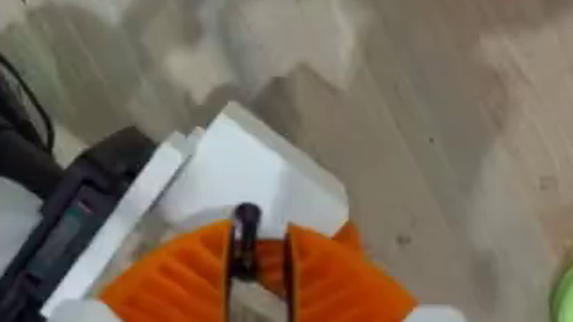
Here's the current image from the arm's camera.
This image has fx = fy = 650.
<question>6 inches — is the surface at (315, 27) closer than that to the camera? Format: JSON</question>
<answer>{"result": false}</answer>
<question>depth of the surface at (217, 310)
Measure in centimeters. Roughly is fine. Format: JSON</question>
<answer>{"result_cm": 14}</answer>
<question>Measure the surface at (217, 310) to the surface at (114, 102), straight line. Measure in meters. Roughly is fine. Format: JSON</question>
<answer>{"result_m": 0.27}</answer>
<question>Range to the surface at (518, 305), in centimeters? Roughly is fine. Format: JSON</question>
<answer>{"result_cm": 38}</answer>
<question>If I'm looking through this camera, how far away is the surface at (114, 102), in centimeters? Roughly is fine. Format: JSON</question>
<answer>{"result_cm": 38}</answer>
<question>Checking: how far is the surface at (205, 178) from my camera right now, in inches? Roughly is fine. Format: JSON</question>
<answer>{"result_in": 8}</answer>
